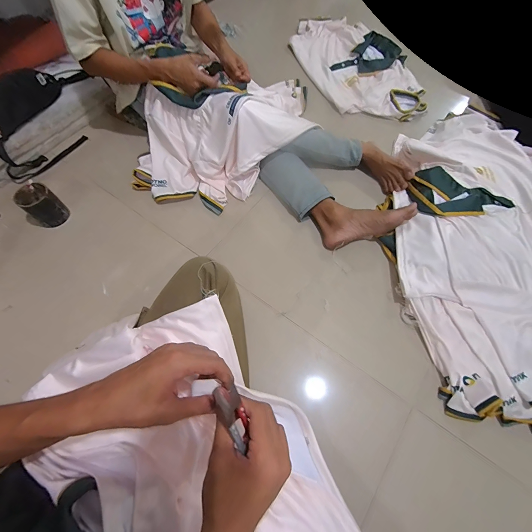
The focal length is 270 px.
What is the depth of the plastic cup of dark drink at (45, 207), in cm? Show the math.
Endpoints: (21, 186), (63, 224)
Physical span ~ 15.5 cm
Apparent span = sqrt((63 - 21)**2 + (224 - 186)**2) = 57 px
Distance = focal length * physical span / apparent span = 270 * 15.5 / 57 = 73.4 cm
